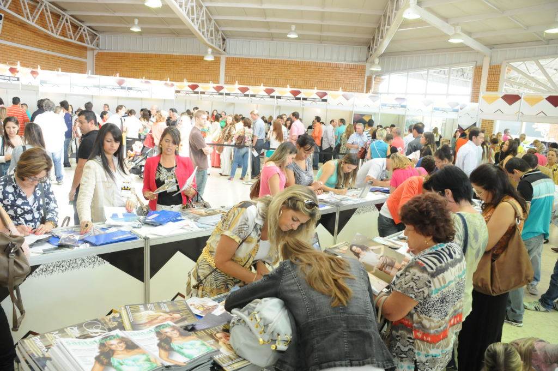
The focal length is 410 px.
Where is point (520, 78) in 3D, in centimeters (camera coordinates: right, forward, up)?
(980, 1664, 433)

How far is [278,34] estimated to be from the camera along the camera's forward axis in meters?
16.5

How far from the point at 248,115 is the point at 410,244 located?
40.9 ft

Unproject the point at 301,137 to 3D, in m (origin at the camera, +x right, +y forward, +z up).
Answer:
(0.23, 4.28, 0.50)

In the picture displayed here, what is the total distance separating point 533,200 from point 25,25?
17548 mm

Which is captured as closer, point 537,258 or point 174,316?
point 174,316

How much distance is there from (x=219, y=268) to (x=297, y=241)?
29.4 inches

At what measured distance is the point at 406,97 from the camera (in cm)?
1214

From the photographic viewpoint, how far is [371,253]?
2.48m

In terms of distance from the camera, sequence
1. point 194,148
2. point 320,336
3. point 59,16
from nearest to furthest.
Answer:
point 320,336
point 194,148
point 59,16

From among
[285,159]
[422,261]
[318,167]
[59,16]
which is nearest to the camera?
[422,261]

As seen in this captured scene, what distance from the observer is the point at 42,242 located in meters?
2.58

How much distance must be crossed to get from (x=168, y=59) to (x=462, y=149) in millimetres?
15470

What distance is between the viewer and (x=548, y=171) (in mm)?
5406

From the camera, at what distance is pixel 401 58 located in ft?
54.3

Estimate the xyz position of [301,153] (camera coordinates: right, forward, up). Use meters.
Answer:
(0.24, 4.30, 0.33)

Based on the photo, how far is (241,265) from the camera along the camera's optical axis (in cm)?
212

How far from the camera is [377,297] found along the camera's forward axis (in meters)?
1.79

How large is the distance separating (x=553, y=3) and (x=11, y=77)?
40.3 ft

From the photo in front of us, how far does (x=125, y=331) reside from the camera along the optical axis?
4.83 feet

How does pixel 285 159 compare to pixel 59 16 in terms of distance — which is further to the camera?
pixel 59 16

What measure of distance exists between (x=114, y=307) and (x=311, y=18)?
13.2 metres

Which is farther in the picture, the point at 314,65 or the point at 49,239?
the point at 314,65
